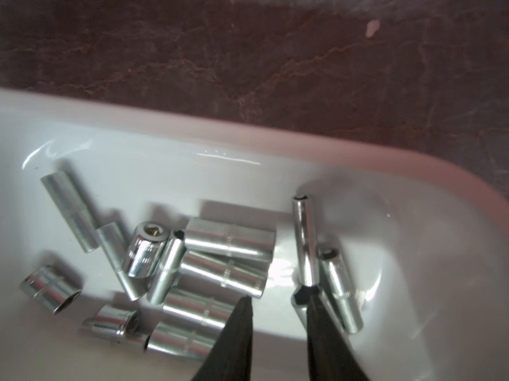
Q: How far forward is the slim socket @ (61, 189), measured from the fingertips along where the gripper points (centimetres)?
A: 4.8
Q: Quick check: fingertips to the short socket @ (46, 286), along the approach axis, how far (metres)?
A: 0.033
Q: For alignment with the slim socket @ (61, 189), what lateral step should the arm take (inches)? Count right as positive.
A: -5.0
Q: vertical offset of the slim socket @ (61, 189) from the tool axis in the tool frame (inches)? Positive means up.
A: 1.2
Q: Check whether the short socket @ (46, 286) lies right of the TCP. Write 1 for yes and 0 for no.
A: 0
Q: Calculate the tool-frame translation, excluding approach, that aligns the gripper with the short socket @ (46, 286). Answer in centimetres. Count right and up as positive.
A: -14.7, -2.5
